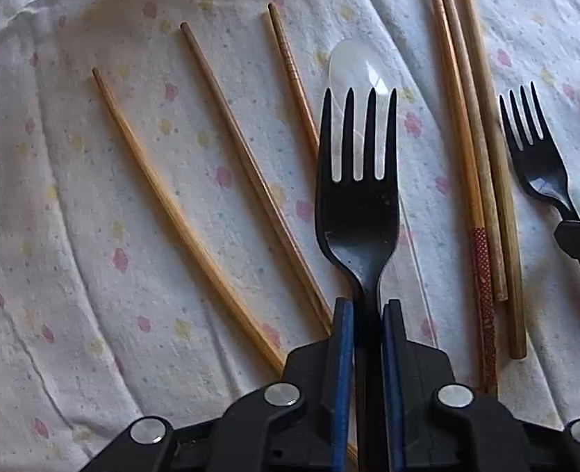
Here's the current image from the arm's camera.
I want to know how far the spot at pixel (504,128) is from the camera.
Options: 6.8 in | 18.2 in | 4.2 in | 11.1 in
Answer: 6.8 in
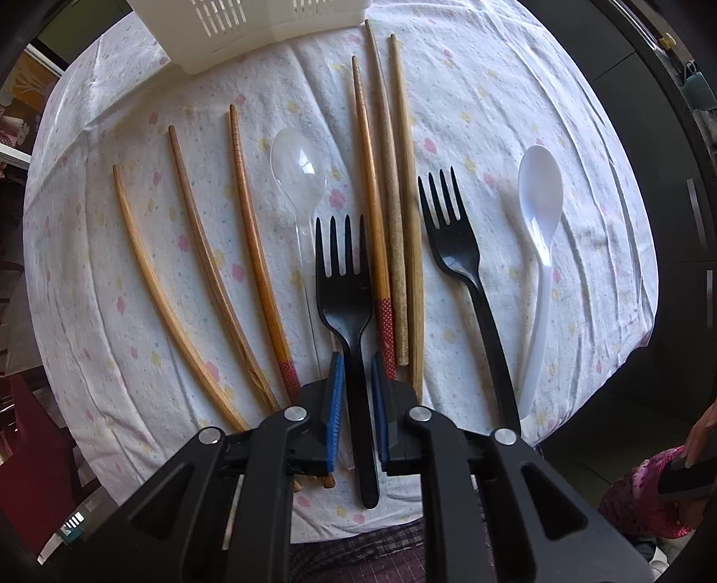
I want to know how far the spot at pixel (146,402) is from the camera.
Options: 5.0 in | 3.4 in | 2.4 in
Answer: 5.0 in
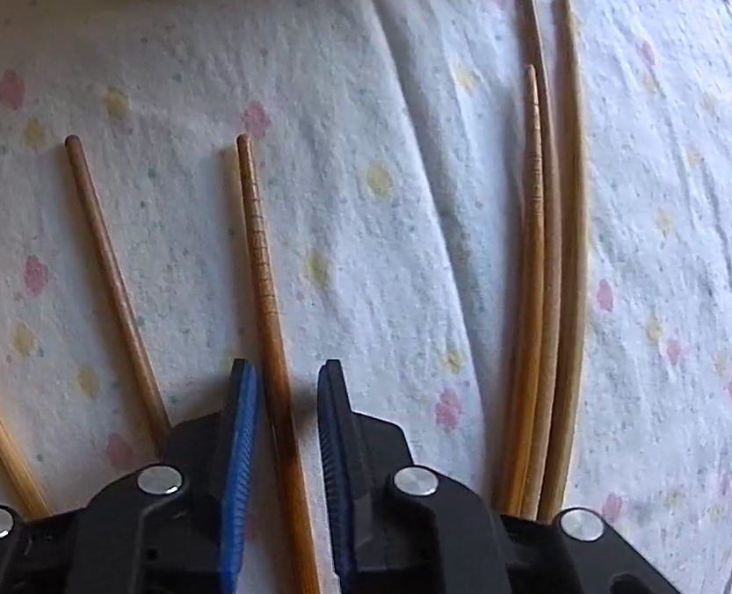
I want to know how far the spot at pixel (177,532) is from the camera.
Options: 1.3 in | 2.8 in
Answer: 2.8 in
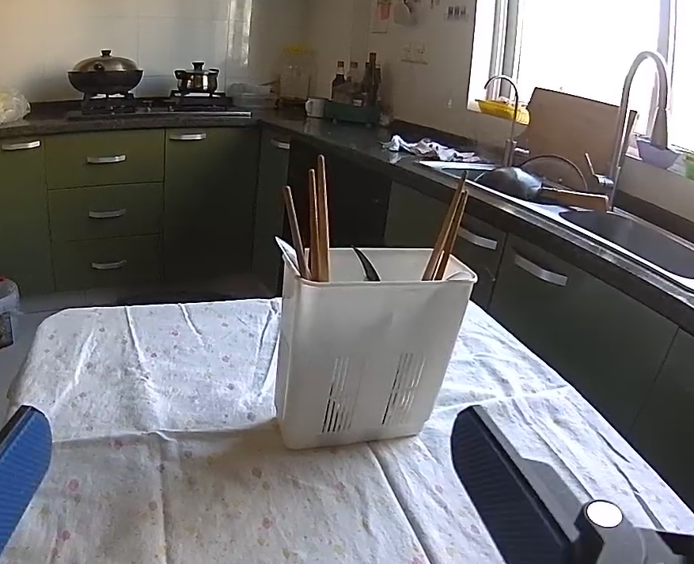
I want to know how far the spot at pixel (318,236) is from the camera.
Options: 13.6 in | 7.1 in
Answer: 13.6 in
